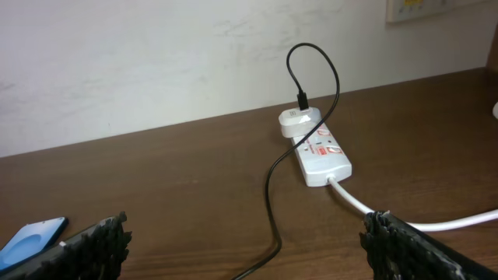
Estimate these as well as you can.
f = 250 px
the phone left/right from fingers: 30.2cm left
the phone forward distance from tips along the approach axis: 19.8cm
